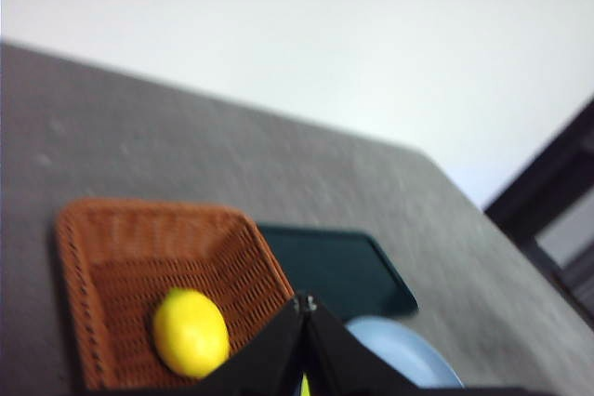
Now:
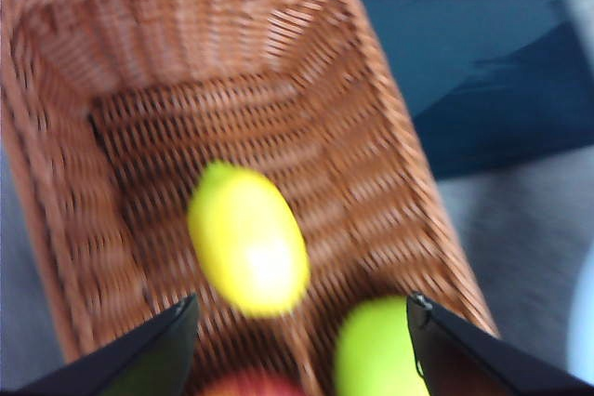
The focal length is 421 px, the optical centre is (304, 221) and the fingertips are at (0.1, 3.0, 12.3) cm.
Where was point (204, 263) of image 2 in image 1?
[165, 340]
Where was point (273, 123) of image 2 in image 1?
[203, 283]
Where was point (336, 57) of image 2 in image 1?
[242, 249]
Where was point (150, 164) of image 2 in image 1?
[126, 300]
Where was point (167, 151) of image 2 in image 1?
[137, 294]
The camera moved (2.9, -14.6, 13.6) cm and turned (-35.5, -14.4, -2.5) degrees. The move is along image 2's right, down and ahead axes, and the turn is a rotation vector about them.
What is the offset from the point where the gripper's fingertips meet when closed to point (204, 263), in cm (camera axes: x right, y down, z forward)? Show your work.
In image 1: (165, 340)
Lens distortion: small
Corrected for the turn = (165, 340) rotated by (35.5, 14.4, 2.5) degrees = (278, 66)
Disparity in y = 66 - 263 = -197 px
Pixels from centre = 66 - 221 = -155 px
Depth = (focal length * move down - pixels from centre * move ahead) / disparity = (421 * (-14.6) - (-155) * 13.6) / (-197) = (-6146.6 - (-2108)) / (-197) = -4038.6 / (-197) = 20.5 cm
Right of the camera = (x - centre x) * depth / focal length = (204 - 304) * 20.5 / 421 = -4.9 cm
Down from the camera = (y - centre y) * depth / focal length = (263 - 221) * 20.5 / 421 = 2.0 cm
Offset = (right, down, depth) - fingertips = (-4.9, 2.0, 20.5) - (0.1, 3.0, 12.3) = (-5.0, -1.0, 8.2) cm
Is that point where the fingertips would close? no
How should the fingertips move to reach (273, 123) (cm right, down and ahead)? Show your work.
In image 1: (203, 283)
Lens distortion: small
Corrected for the turn = (203, 283) rotated by (35.5, 14.4, 2.5) degrees = (313, 3)
Disparity in y = 3 - 123 = -120 px
Pixels from centre = 3 - 221 = -218 px
Depth = (focal length * move down - pixels from centre * move ahead) / disparity = (421 * (-14.6) - (-218) * 13.6) / (-120) = (-6146.6 - (-2964.8)) / (-120) = -3181.8 / (-120) = 26.5 cm
Right of the camera = (x - centre x) * depth / focal length = (273 - 304) * 26.5 / 421 = -2.0 cm
Down from the camera = (y - centre y) * depth / focal length = (123 - 221) * 26.5 / 421 = -6.2 cm
Offset = (right, down, depth) - fingertips = (-2.0, -6.2, 26.5) - (0.1, 3.0, 12.3) = (-2.1, -9.2, 14.2) cm
Is that point where the fingertips would close? no
